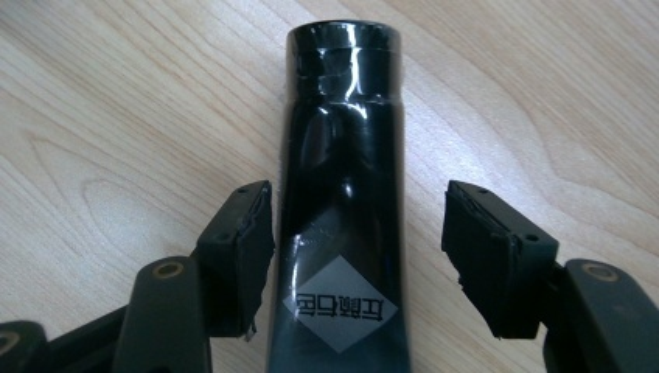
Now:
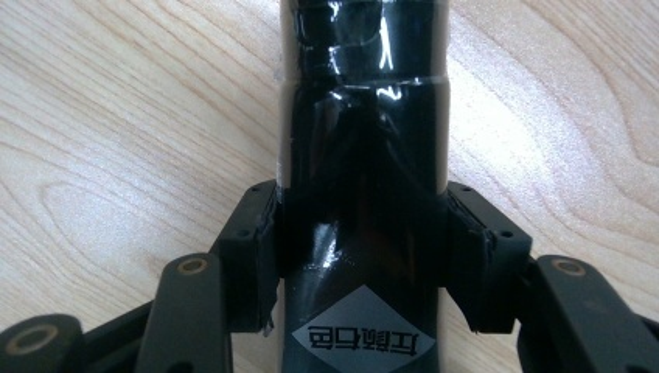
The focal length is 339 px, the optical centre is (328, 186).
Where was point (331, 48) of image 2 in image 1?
[320, 77]
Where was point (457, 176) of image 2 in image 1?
[418, 183]
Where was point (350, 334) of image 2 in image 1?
[329, 302]
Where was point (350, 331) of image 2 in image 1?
[329, 299]
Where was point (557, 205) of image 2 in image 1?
hidden
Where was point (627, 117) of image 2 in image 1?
[545, 143]
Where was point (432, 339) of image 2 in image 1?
[395, 306]
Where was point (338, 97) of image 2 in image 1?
[324, 111]
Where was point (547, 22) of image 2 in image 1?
[483, 72]
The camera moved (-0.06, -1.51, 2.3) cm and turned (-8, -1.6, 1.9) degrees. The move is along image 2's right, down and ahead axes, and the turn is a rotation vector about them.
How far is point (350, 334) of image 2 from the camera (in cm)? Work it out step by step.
Same point in image 1: (329, 302)
Lens distortion: small
Without the rotation = (329, 302) rotated by (8, 1.6, -1.9) degrees = (341, 251)
Disparity in y = 251 - 334 = -83 px
Pixels from centre = 251 - 186 = 65 px
Depth = (focal length * move down - pixels from centre * move ahead) / disparity = (339 * (-1.51) - 65 * 2.3) / (-83) = (-511.89 - 149.5) / (-83) = -661.39 / (-83) = 8.0 cm
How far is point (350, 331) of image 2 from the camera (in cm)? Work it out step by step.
Same point in image 1: (329, 299)
Lens distortion: small
Without the rotation = (329, 299) rotated by (8, 1.6, -1.9) degrees = (341, 248)
Disparity in y = 248 - 331 = -83 px
Pixels from centre = 248 - 186 = 62 px
Depth = (focal length * move down - pixels from centre * move ahead) / disparity = (339 * (-1.51) - 62 * 2.3) / (-83) = (-511.89 - 142.6) / (-83) = -654.49 / (-83) = 7.9 cm
